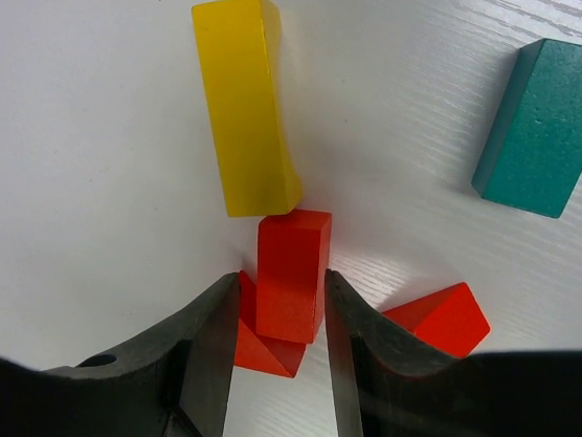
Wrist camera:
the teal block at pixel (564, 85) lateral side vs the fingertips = right
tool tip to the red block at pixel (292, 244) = 1.4 cm
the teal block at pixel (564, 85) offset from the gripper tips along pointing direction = 2.6 cm
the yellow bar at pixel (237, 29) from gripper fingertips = 8.7 cm
